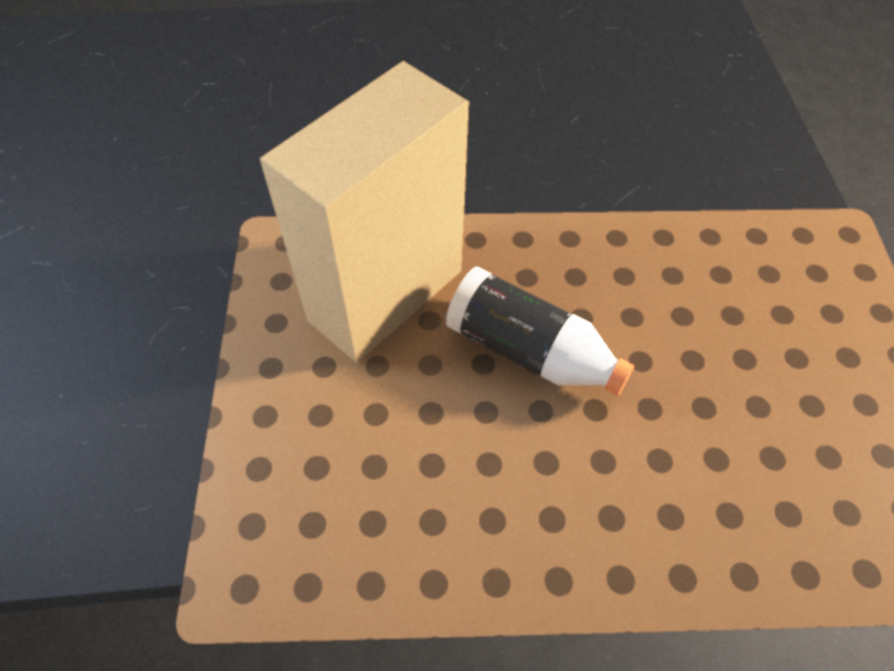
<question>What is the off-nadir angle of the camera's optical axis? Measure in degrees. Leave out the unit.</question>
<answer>32</answer>
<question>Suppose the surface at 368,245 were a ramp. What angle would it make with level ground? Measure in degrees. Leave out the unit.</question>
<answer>90</answer>
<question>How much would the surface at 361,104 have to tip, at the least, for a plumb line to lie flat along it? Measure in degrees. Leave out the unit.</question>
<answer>90</answer>
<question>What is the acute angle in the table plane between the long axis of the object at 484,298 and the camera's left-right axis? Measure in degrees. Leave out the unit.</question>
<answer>32</answer>
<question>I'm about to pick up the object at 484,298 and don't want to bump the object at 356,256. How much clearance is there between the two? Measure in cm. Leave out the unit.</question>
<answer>3.1</answer>
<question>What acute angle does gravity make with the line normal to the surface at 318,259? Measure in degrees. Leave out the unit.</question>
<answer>90</answer>
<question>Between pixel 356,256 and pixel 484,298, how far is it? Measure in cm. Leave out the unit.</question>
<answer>13.2</answer>
